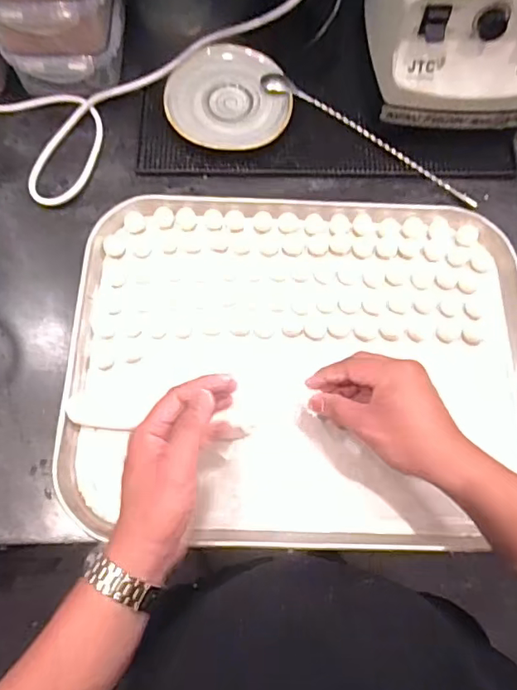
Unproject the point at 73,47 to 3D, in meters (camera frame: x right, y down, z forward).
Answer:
(-0.201, -0.323, 0.559)

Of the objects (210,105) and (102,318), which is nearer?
(102,318)

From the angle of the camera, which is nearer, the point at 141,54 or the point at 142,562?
the point at 142,562

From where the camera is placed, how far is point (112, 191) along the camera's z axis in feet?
1.946

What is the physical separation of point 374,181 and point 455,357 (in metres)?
0.227

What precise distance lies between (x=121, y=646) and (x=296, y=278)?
14.90 inches

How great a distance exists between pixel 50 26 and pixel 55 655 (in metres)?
0.573

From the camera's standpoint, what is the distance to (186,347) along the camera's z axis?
1.786ft

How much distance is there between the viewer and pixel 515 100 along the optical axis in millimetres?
543

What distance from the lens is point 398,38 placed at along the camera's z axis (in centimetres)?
50.5

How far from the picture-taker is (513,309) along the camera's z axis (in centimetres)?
54.1

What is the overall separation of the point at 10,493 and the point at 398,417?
0.362 meters

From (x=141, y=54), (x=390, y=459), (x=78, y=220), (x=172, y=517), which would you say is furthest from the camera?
(x=141, y=54)

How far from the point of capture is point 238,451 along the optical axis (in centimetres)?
50.2

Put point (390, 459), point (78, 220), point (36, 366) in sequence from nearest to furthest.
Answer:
point (390, 459) → point (36, 366) → point (78, 220)

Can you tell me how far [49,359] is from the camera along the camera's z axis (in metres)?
0.525

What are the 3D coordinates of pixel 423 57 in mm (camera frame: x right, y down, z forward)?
(167, -290, 520)

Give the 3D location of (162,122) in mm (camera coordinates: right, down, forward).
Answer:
(-113, -264, 609)

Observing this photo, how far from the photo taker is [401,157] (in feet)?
1.973

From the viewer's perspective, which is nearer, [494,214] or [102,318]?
[102,318]

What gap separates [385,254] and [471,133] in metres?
0.193

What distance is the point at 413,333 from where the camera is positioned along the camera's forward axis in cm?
54.8

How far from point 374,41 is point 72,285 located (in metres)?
0.418
